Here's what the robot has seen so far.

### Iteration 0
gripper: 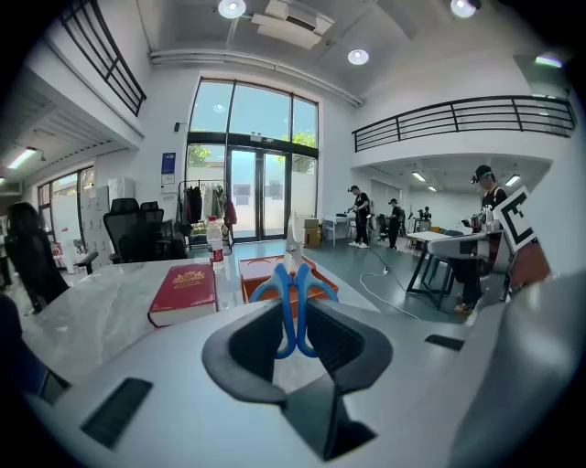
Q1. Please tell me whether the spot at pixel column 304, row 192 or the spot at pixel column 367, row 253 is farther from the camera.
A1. spot at pixel column 304, row 192


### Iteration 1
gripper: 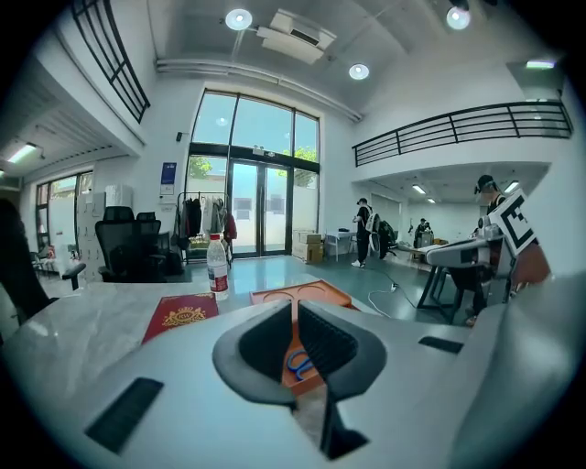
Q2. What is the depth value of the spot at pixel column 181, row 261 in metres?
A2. 2.19

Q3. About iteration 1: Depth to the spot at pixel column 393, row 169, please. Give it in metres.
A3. 2.94

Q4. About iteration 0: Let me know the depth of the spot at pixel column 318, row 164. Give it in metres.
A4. 3.93

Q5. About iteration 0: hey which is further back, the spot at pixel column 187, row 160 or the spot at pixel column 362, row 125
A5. spot at pixel column 362, row 125

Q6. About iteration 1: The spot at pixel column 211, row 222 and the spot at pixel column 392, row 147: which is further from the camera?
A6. spot at pixel column 392, row 147

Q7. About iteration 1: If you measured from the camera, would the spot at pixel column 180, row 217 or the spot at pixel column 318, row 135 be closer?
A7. spot at pixel column 180, row 217

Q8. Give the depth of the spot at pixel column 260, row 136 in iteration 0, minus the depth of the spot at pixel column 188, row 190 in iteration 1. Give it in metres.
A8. 0.49

